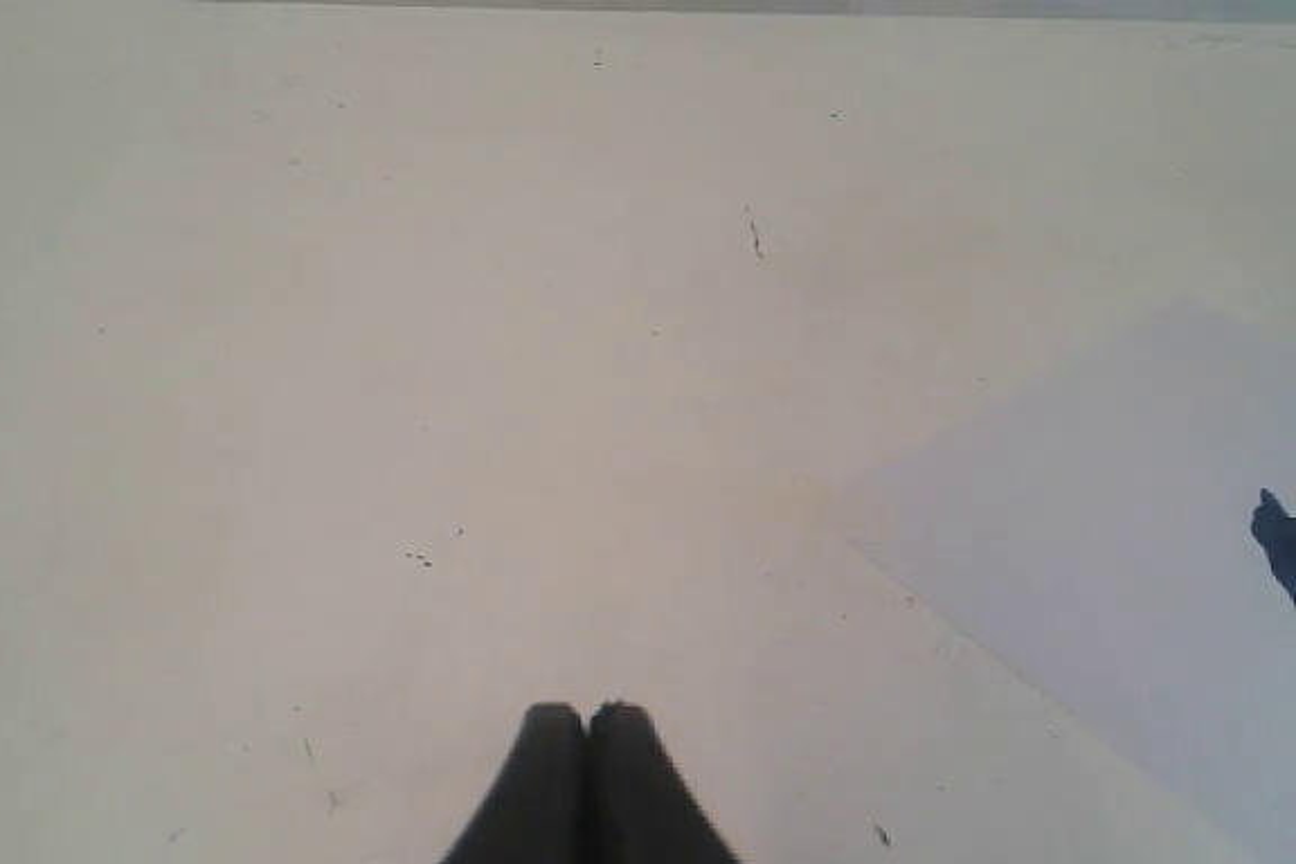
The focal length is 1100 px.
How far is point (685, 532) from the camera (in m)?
0.328
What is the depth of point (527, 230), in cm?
45.2
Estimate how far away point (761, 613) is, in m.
0.305
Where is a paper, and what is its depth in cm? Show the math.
Location: (1117, 565)
Opposite edges: (914, 592), (1281, 592)
Size in the image = 1281 - 914 = 367 px
Physical size ~ 10.3 cm
Depth = focal length * physical size / size in the image = 1100 * 10.3 / 367 = 30.9 cm
